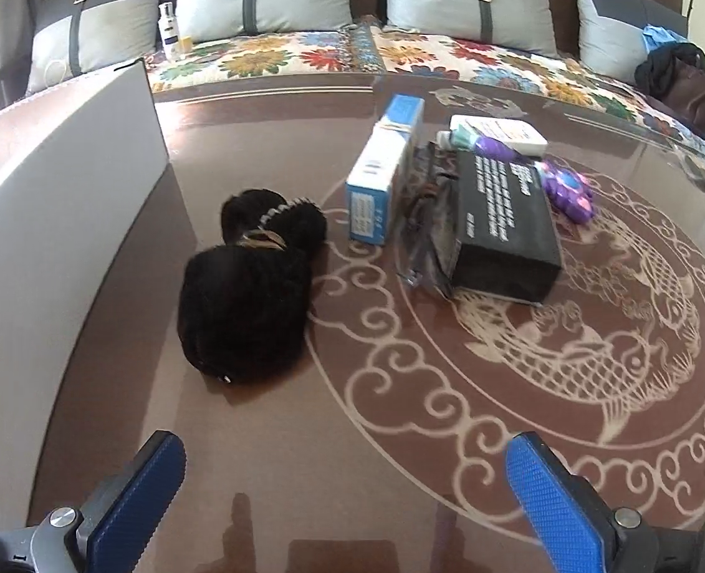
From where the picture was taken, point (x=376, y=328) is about 0.189 meters away.
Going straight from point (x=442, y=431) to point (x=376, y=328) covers 0.061 meters.
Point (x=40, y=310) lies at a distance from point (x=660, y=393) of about 0.338 meters.
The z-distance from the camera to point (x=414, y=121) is 0.254 meters.
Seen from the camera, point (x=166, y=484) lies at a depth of 0.090 meters.
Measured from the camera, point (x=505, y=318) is 0.194 meters away.
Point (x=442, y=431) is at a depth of 0.154 meters.
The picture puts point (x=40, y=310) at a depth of 0.145 meters.
